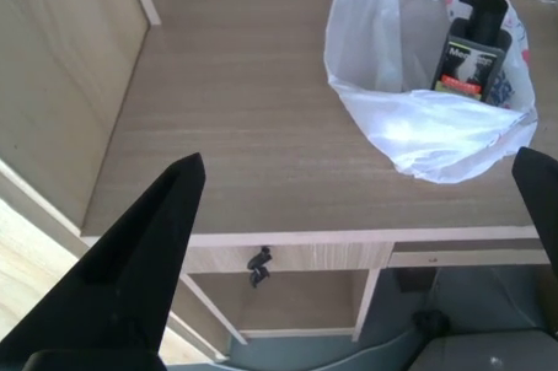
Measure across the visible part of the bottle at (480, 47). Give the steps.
Physical span ≈ 5.7 cm
Edge pixels: (448, 37), (504, 55)
Span in pixels = √((504 − 448)² + (55 − 37)²) = 59 px
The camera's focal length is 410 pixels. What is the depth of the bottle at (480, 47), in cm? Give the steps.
Distance from the camera = focal length × physical span / span in pixels = 410 × 5.7 / 59 = 39.6 cm
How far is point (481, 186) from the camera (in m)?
0.42
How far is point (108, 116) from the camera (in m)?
0.46
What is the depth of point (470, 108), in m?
0.38
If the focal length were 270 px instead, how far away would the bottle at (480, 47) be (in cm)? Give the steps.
Distance from the camera = focal length × physical span / span in pixels = 270 × 5.7 / 59 = 26.1 cm
